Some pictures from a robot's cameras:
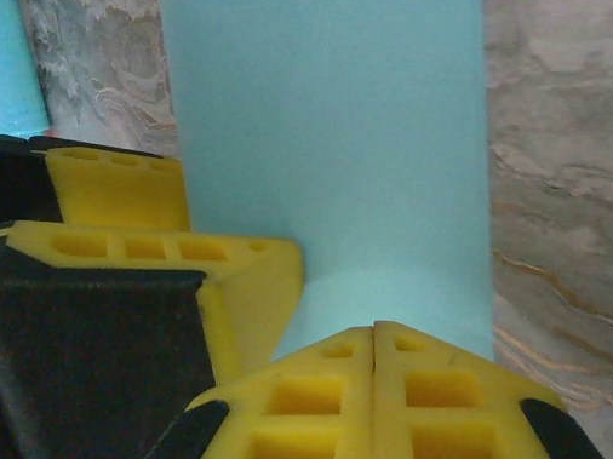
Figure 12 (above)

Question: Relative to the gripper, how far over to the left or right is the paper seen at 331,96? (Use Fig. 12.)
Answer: left: 1.0 centimetres

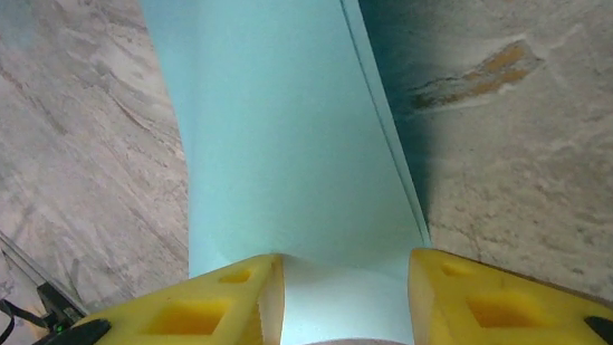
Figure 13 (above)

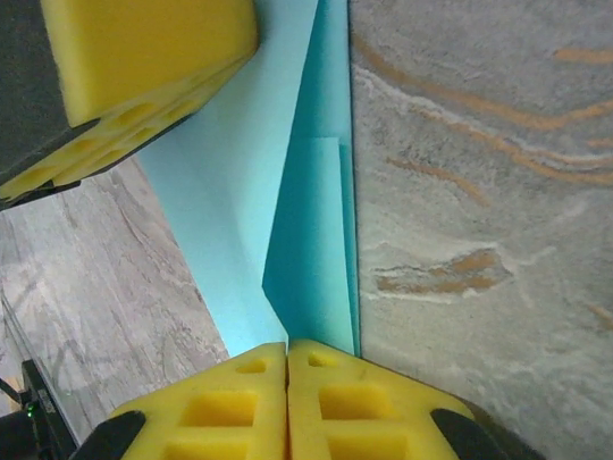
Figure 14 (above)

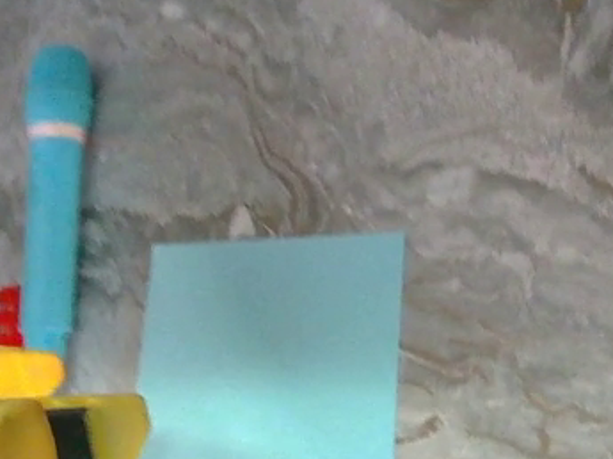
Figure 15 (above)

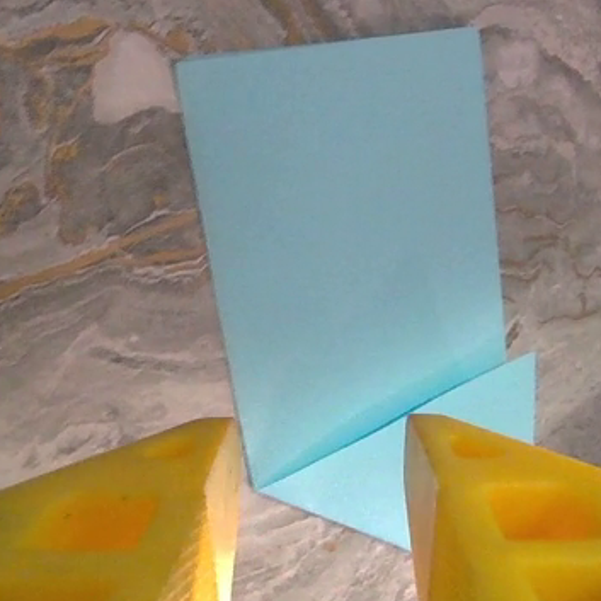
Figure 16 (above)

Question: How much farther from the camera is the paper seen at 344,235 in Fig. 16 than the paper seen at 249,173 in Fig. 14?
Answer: 6.9 centimetres

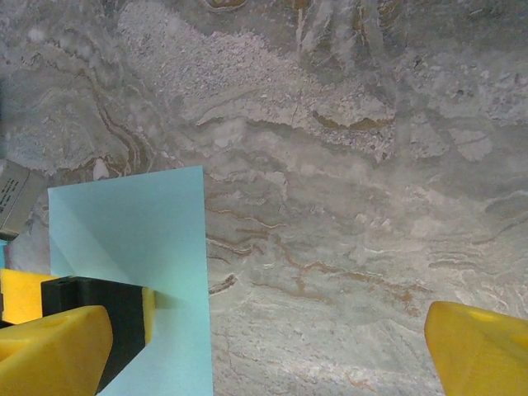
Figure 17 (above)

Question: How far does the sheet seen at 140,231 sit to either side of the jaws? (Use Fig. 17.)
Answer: left: 9.2 centimetres

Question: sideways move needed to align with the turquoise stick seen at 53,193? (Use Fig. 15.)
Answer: left: 22.2 centimetres

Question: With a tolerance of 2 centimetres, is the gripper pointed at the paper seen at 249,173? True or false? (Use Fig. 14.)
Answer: false

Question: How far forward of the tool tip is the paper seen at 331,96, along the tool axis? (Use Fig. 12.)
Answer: 4.8 centimetres

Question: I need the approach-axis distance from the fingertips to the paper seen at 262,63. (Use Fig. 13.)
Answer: 2.3 centimetres

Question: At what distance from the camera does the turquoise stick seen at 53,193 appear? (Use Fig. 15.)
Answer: 46.3 centimetres

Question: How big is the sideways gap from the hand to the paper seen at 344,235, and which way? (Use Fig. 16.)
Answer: right: 0.7 centimetres

